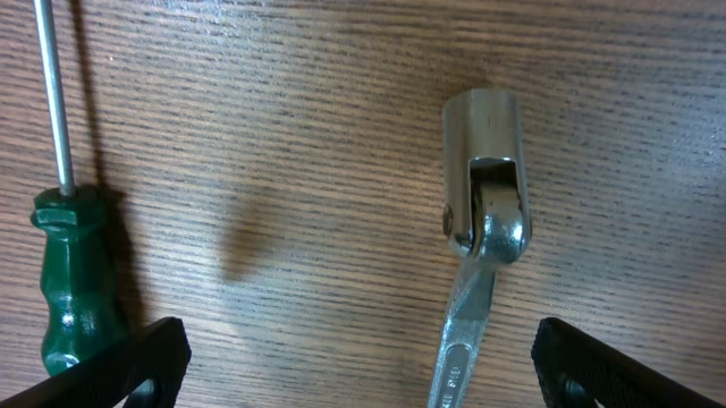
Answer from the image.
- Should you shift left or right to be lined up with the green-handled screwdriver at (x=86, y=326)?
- For the green-handled screwdriver at (x=86, y=326), it's left.
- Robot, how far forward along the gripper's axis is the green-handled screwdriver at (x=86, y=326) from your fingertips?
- 0.6 centimetres from the fingertips.
